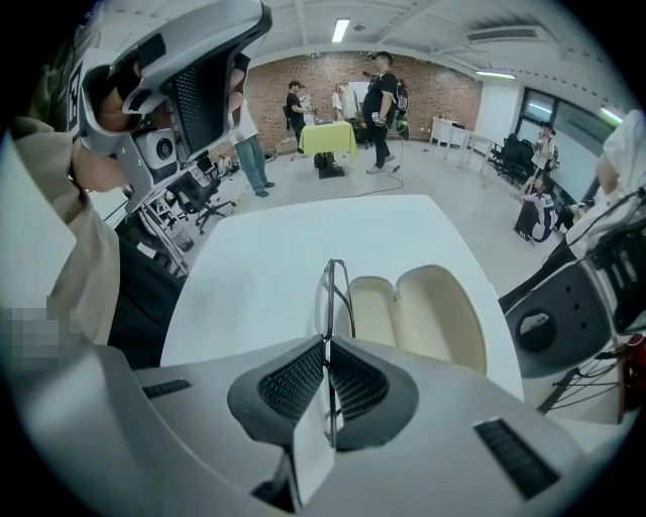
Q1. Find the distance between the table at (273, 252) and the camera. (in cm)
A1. Its depth is about 28.4 centimeters.

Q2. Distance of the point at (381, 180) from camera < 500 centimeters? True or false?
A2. true

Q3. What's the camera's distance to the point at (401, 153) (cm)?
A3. Its depth is about 262.0 centimeters.

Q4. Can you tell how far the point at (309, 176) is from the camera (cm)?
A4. Depth: 227.4 centimeters.

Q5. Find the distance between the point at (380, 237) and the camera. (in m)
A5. Roughly 0.277 meters.

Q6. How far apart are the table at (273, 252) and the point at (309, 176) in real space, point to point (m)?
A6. My estimate is 2.455 meters.

